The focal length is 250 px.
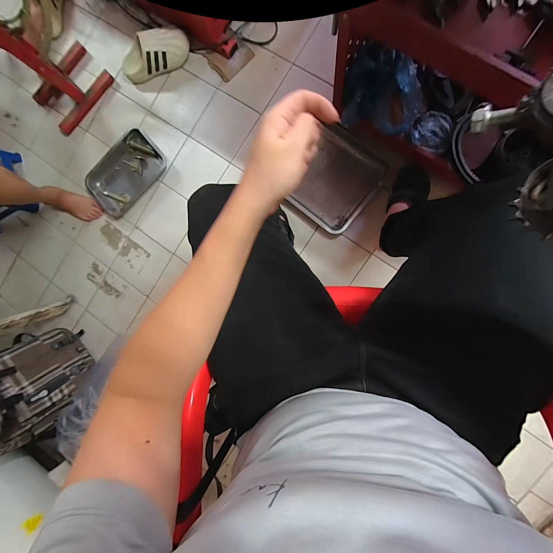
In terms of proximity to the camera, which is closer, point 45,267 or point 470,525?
point 470,525

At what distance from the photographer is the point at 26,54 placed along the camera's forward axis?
71.9 cm

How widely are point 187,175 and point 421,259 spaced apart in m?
0.847

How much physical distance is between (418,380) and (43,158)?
55.42 inches

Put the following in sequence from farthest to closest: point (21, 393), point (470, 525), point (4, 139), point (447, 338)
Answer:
point (4, 139) → point (21, 393) → point (447, 338) → point (470, 525)

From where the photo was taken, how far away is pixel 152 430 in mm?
218

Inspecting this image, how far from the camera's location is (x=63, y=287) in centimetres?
96.5

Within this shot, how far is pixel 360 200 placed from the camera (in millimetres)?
812

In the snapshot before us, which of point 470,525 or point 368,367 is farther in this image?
point 368,367

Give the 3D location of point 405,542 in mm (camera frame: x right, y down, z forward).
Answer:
(81, 167, 157)

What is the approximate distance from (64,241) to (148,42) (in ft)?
2.466

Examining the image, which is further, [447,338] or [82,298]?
[82,298]

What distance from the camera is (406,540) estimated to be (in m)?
0.158

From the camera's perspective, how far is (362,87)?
2.138 feet

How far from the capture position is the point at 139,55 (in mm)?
846

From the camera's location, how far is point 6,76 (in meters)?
0.937

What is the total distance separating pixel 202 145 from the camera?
89.8 cm

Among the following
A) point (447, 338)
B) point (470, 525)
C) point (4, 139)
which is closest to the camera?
point (470, 525)

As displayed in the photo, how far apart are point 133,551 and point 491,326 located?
38.6 centimetres

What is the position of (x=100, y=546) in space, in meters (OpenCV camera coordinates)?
(-0.107, 0.164, 0.151)

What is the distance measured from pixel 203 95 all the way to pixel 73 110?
0.502 m

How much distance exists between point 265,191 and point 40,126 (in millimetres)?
1269

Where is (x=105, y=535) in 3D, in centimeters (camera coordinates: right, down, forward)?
(-10.7, 16.1, 15.5)
